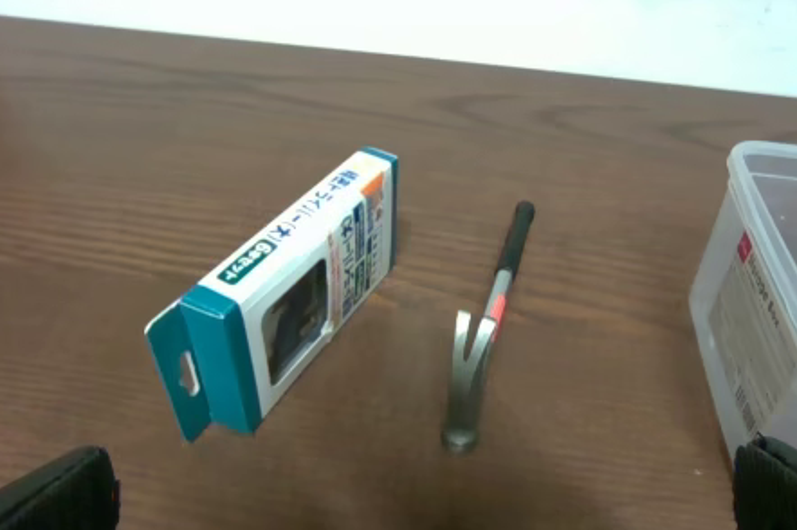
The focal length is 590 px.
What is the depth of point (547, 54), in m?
0.583
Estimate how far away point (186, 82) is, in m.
0.524
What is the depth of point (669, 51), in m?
0.567
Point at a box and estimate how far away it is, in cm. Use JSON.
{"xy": [237, 338], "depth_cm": 22.4}
